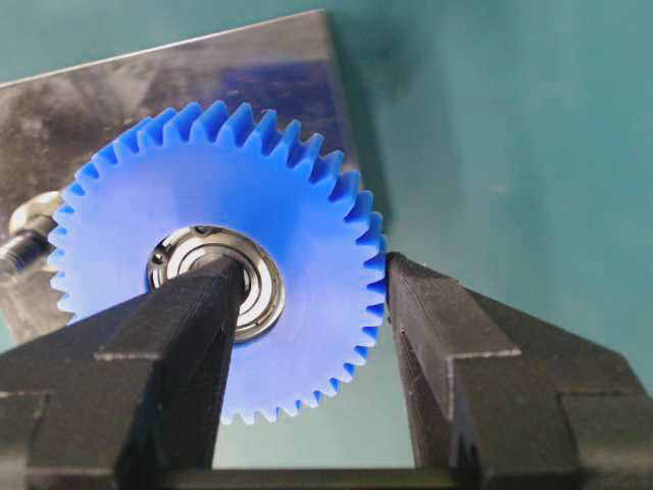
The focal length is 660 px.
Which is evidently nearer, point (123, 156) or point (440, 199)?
point (123, 156)

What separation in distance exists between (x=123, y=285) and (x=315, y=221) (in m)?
0.050

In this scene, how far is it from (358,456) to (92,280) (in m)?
0.190

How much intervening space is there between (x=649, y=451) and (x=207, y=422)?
0.077m

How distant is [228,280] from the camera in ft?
0.445

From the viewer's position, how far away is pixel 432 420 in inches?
4.74

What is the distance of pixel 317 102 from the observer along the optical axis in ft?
0.765

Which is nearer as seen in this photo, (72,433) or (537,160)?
(72,433)

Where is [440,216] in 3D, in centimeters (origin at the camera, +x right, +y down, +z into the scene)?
(4.7, -1.5, 26.7)

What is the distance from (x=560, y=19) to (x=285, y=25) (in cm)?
10.0

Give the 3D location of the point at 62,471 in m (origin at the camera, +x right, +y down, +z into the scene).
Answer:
(-0.030, 0.025, 0.078)

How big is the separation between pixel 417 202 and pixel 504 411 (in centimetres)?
18.8

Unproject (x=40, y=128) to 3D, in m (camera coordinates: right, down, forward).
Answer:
(-0.101, -0.045, 0.238)

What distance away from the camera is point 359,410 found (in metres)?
0.301

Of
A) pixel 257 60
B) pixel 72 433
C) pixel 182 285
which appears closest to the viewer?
pixel 72 433

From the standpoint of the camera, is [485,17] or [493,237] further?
[493,237]

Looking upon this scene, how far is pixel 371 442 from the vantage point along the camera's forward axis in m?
0.307

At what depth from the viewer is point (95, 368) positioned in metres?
0.085

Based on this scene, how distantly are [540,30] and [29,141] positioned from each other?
0.622 ft

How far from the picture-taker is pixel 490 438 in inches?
3.29

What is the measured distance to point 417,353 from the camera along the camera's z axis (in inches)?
4.96

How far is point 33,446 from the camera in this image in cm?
7.7

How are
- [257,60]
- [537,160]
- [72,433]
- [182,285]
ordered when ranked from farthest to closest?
1. [537,160]
2. [257,60]
3. [182,285]
4. [72,433]
